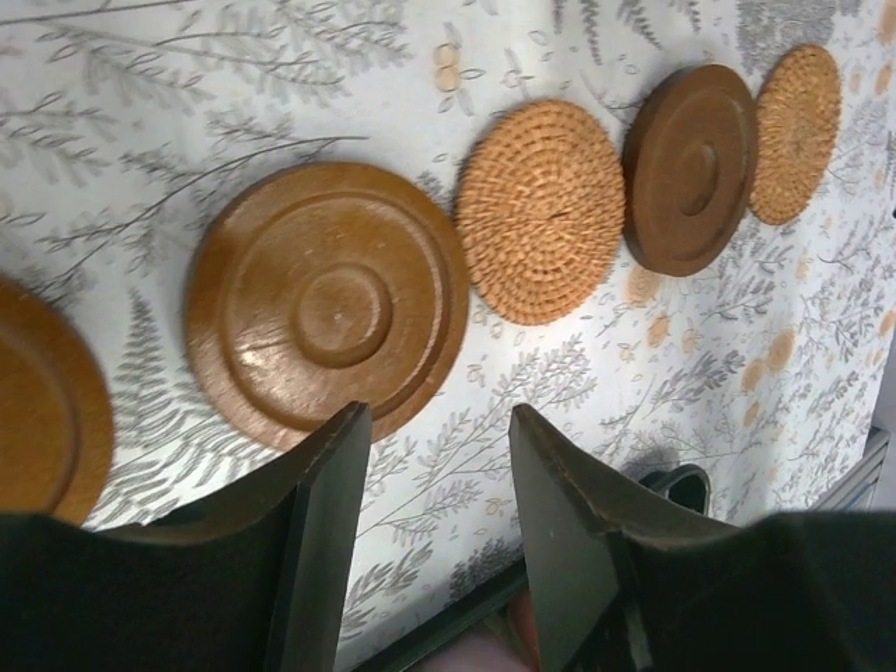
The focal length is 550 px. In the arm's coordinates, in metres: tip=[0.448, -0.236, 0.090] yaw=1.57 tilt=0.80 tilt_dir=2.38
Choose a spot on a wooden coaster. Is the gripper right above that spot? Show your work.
Wooden coaster: pixel (328, 294)
Going straight down, the gripper lands at: (333, 343)
Gap right in the image ≈ -0.001 m
Gap up in the image ≈ 0.018 m
Image right, in the arm's axes = (cos(yaw), sin(yaw)) = (cos(1.57), sin(1.57)) = (0.001, 1.000)
Image up, in the arm's axes = (-sin(yaw), cos(yaw)) = (-1.000, 0.001)
Move = gap right · image right + gap up · image up = -0.001 · (0.001, 1.000) + 0.018 · (-1.000, 0.001) = (-0.018, -0.001) m
New position = tip + move = (0.448, -0.236) + (-0.018, -0.001) = (0.430, -0.237) m
Distance to move = √((-0.018)² + (-0.001)²) = 0.018 m
Lined up (within 0.02 m)? 0.018 < 0.02, so yes
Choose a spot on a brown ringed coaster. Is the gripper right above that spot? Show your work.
Brown ringed coaster: pixel (689, 157)
Going straight down, the gripper lands at: (333, 343)
Gap right in the image ≈ 0.201 m
Gap up in the image ≈ 0.067 m
Image right, in the arm's axes = (cos(yaw), sin(yaw)) = (cos(1.57), sin(1.57)) = (0.001, 1.000)
Image up, in the arm's axes = (-sin(yaw), cos(yaw)) = (-1.000, 0.001)
Move = gap right · image right + gap up · image up = 0.201 · (0.001, 1.000) + 0.067 · (-1.000, 0.001) = (-0.067, 0.201) m
New position = tip + move = (0.448, -0.236) + (-0.067, 0.201) = (0.381, -0.035) m
Distance to move = √((-0.067)² + 0.201²) = 0.212 m
Lined up (within 0.02 m)? 0.212 ≥ 0.02, so no
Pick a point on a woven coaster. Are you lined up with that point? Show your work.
Woven coaster: pixel (801, 94)
Going straight down, the gripper lands at: (333, 343)
Gap right in the image ≈ 0.309 m
Gap up in the image ≈ 0.104 m
Image right, in the arm's axes = (cos(yaw), sin(yaw)) = (cos(1.57), sin(1.57)) = (0.001, 1.000)
Image up, in the arm's axes = (-sin(yaw), cos(yaw)) = (-1.000, 0.001)
Move = gap right · image right + gap up · image up = 0.309 · (0.001, 1.000) + 0.104 · (-1.000, 0.001) = (-0.104, 0.309) m
New position = tip + move = (0.448, -0.236) + (-0.104, 0.309) = (0.344, 0.073) m
Distance to move = √((-0.104)² + 0.309²) = 0.326 m
Lined up (within 0.02 m)? 0.326 ≥ 0.02, so no
